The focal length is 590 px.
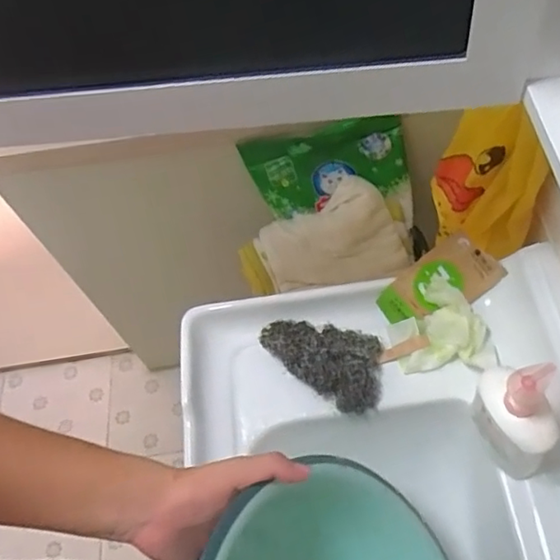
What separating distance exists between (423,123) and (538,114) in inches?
22.78

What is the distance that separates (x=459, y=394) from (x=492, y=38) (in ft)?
1.410

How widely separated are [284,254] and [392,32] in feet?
1.787

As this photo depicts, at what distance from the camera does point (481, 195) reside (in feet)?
2.386

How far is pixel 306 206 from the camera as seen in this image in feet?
3.321

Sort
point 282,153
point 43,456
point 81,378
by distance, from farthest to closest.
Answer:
point 81,378, point 282,153, point 43,456

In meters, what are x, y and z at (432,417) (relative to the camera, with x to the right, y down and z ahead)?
(0.188, 0.170, 0.713)

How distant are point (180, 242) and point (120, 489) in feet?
1.919

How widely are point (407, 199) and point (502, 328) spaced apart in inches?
13.31

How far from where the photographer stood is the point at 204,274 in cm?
106.4

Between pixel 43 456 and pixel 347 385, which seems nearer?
pixel 43 456

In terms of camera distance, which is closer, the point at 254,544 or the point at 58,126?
the point at 58,126

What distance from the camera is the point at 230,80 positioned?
1.489ft

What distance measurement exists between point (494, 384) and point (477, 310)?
0.632 ft

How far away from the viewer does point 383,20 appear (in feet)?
1.412

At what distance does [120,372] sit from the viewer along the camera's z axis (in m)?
1.607

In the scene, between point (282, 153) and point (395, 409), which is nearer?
point (395, 409)

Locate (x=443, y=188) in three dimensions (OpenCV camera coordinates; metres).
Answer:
(0.229, -0.129, 0.803)

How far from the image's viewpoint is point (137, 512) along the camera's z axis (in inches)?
18.33

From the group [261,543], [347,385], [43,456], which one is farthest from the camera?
[347,385]

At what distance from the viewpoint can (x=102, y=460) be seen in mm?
471

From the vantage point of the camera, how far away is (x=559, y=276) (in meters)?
0.691

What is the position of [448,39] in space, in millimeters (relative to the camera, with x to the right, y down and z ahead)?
(137, -195, 462)
